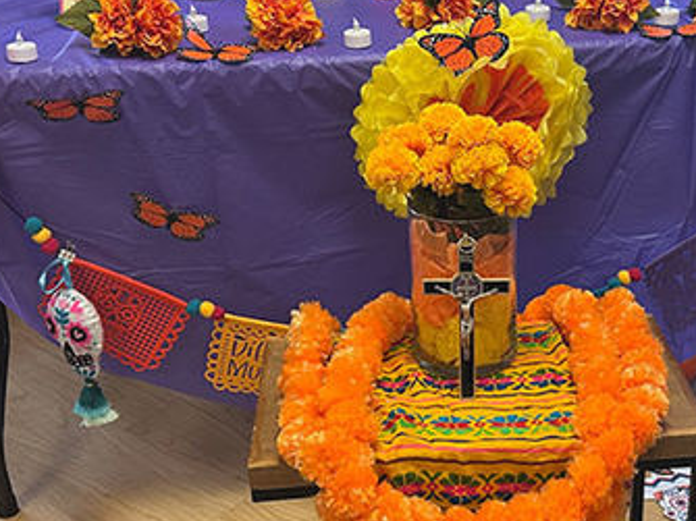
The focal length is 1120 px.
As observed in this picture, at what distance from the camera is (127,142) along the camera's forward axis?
1789 mm

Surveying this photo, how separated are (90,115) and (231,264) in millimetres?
317

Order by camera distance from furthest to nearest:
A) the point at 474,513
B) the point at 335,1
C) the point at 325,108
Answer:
the point at 335,1
the point at 325,108
the point at 474,513

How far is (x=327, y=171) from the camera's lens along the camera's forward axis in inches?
71.5

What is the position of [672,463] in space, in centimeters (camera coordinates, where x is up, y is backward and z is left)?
(-24, -129, -39)

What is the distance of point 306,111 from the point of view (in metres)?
1.77

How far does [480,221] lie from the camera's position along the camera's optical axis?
1323mm

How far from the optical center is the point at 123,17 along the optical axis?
5.80 ft

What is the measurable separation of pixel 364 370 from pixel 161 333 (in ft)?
1.99

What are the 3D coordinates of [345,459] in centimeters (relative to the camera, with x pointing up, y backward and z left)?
(-22, -126, 0)

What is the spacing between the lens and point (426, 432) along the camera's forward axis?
130 cm

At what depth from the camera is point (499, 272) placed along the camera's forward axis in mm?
1383

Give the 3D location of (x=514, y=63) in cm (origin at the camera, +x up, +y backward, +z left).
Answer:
(24, -134, -20)

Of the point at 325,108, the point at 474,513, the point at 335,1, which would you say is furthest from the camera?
the point at 335,1

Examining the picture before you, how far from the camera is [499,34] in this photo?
1338 millimetres

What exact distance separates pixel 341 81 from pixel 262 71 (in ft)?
0.39

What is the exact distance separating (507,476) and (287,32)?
82 centimetres

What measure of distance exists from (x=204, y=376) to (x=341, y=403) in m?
0.66

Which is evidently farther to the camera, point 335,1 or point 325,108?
point 335,1

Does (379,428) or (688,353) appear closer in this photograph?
(379,428)

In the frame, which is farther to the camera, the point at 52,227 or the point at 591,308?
the point at 52,227

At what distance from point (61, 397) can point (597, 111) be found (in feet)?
4.15

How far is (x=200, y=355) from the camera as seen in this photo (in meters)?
1.92
